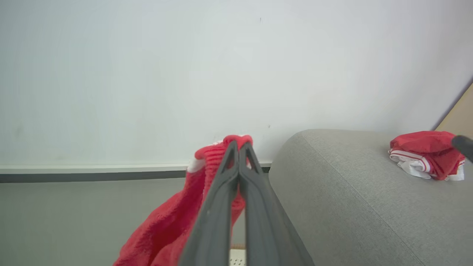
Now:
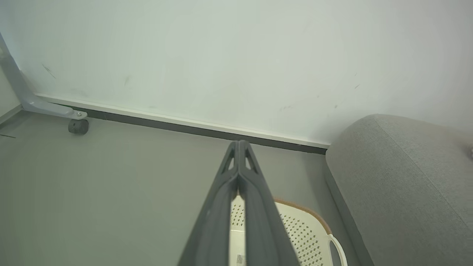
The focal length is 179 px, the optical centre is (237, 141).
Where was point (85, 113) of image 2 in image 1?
out of view
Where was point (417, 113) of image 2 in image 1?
[339, 121]
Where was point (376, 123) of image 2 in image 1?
[304, 140]
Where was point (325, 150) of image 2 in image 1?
[268, 168]
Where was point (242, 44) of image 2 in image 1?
[159, 77]
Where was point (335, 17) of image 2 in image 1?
[249, 45]
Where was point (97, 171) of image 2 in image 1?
out of view
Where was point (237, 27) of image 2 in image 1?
[150, 59]
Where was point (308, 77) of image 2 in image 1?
[236, 102]
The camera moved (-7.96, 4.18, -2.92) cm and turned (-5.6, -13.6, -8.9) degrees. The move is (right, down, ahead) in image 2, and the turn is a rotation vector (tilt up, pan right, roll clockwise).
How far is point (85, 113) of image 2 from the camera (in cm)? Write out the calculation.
Same point in image 1: out of view, so can't triangulate
Estimated depth ≈ 62.7 cm
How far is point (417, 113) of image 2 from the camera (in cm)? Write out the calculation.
Same point in image 1: (339, 121)
Lens distortion: too large to triangulate
Estimated depth ≈ 70.7 cm
